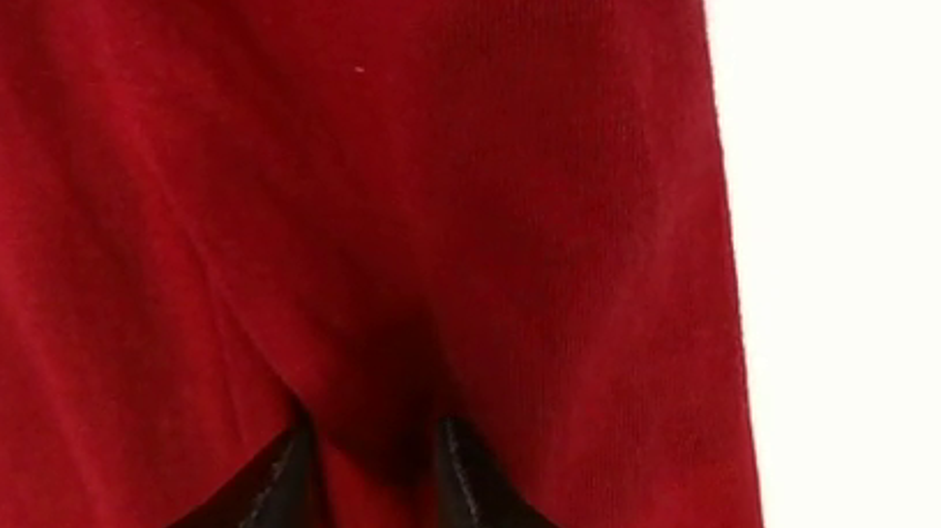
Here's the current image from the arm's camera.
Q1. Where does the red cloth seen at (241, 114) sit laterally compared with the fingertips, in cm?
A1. 1.8 cm left

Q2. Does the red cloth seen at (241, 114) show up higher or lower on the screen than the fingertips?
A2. higher

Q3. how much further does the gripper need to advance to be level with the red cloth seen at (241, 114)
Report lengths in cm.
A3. 2.4 cm

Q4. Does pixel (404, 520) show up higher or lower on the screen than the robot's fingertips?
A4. lower

